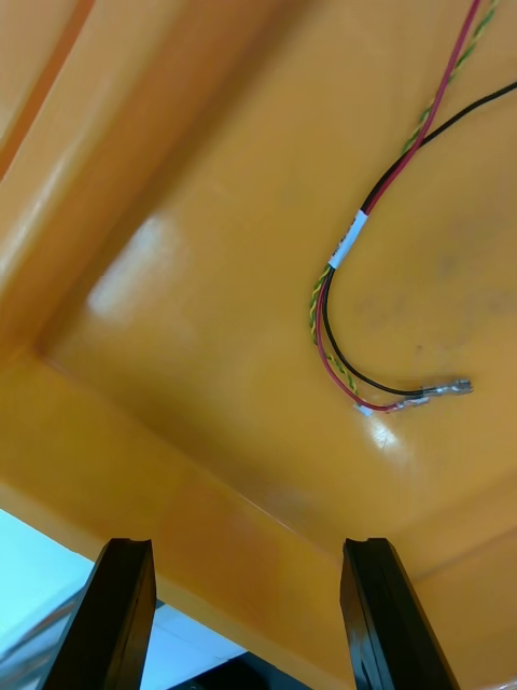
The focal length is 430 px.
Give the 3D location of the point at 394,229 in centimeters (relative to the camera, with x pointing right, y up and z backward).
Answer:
(5.8, 4.6, -16.8)

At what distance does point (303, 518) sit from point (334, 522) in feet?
0.061

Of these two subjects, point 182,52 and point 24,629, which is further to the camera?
point 24,629

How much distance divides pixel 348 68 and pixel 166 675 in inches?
18.15

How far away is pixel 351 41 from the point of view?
0.141m

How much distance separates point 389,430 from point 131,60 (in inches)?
7.40

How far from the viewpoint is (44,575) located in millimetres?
306

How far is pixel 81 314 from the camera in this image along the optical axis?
0.200 metres

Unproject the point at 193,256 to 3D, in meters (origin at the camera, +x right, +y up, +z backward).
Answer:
(-0.024, 0.038, -0.181)

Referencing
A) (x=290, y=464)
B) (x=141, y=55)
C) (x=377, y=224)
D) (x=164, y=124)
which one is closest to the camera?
(x=141, y=55)

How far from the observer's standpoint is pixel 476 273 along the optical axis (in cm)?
17.3

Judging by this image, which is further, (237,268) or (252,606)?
(252,606)

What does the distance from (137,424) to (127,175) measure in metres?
0.128

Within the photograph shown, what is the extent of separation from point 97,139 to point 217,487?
0.191m

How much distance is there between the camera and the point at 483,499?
23.1cm

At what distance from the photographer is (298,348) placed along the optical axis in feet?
0.647

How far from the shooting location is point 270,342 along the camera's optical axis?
19.7cm

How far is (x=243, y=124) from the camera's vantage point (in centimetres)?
15.6

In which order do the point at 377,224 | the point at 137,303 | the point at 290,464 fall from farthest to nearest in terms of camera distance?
the point at 290,464, the point at 137,303, the point at 377,224

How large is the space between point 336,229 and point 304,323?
0.144ft

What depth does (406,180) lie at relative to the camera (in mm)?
159

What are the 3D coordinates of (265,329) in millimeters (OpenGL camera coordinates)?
(7, 7, -194)
